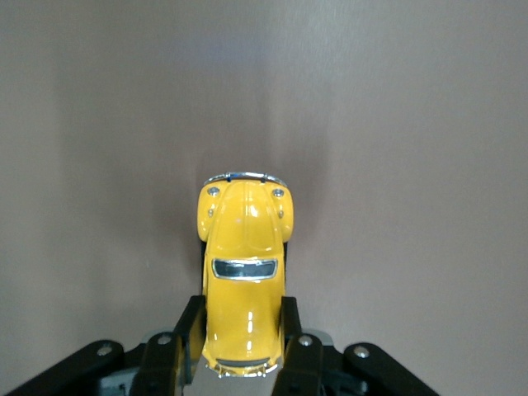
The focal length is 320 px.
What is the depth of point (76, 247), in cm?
17.0
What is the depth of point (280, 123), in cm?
16.3
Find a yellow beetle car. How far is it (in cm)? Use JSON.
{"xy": [244, 206], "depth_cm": 14.5}
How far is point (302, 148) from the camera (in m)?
0.17
